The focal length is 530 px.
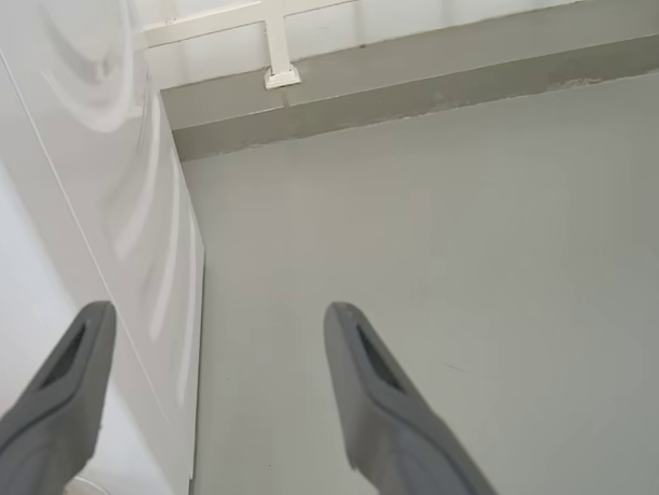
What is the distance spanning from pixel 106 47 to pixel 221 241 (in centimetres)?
43.3

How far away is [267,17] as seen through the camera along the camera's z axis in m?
1.10

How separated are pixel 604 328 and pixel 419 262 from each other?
0.724ft

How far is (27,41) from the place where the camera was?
281mm

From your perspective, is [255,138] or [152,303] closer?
[152,303]

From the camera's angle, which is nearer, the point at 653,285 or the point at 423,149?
the point at 653,285

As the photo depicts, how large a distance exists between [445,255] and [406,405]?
69.4cm

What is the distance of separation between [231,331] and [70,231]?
1.326 feet

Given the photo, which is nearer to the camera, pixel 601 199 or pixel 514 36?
pixel 601 199

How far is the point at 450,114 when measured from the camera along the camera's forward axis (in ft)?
3.63

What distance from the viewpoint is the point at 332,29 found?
124.9 cm

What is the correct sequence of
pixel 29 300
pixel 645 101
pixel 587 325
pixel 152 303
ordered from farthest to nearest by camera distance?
pixel 645 101, pixel 587 325, pixel 152 303, pixel 29 300

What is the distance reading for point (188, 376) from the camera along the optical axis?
0.55 m

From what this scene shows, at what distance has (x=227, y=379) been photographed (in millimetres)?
618

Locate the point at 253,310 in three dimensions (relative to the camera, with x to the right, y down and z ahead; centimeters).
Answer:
(-10.4, 8.7, 71.3)

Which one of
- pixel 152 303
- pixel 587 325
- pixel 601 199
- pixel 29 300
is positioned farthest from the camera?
pixel 601 199

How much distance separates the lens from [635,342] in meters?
0.62

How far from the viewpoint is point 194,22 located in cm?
107.0

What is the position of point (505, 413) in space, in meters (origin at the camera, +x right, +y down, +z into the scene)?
(0.169, 0.165, 0.562)

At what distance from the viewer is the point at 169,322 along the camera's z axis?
50.6 centimetres

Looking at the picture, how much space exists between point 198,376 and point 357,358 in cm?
54.4

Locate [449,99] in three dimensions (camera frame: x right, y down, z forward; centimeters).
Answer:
(22.2, -28.3, 111.4)

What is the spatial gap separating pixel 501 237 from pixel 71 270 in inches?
24.60
